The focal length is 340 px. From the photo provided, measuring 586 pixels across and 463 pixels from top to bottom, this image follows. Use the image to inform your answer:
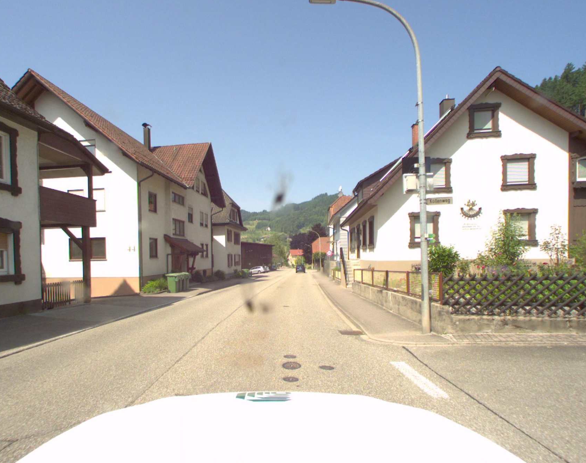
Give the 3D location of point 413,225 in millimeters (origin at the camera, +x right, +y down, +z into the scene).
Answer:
(5591, -227, 16882)

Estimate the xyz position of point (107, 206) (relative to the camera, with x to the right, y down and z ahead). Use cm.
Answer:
(-1080, -145, 1871)

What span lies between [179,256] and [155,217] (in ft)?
10.0

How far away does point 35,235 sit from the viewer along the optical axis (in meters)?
9.79

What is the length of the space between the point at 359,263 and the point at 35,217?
1767cm

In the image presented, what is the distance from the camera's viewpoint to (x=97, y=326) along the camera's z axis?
8.48 m

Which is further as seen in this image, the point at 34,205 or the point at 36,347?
the point at 34,205

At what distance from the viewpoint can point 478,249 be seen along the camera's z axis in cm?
1674

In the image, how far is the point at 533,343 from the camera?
6.05m

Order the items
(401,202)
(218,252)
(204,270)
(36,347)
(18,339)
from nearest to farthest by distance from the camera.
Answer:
(36,347) → (18,339) → (401,202) → (204,270) → (218,252)

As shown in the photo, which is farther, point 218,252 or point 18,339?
point 218,252

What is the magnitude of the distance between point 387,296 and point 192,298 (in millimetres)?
9635

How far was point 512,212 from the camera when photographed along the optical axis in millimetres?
16686

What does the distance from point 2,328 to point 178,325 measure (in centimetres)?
431

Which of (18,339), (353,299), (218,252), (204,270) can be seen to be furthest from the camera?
(218,252)

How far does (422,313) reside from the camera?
737 centimetres

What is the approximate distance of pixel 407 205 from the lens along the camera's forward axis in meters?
17.0

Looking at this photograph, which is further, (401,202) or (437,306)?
(401,202)

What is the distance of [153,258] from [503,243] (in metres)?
18.1

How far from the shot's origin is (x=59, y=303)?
10707mm

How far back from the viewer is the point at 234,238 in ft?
143

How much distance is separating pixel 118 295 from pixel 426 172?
16768mm

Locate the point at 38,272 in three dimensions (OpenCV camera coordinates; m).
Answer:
(-8.04, 1.28, 9.79)
